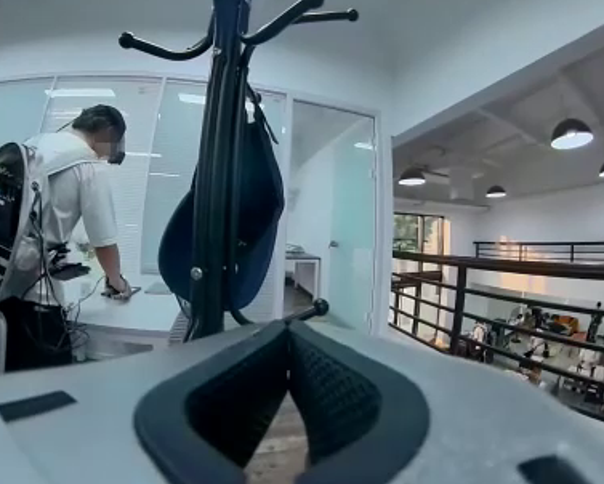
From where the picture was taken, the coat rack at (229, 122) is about 0.8 ft away.
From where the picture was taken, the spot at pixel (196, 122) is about 5.6 ft away.
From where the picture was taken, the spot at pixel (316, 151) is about 8.6 ft away.
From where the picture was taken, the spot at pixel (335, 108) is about 6.8 ft away.
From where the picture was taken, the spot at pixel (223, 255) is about 0.8 ft away.
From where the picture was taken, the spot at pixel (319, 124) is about 7.4 ft away.
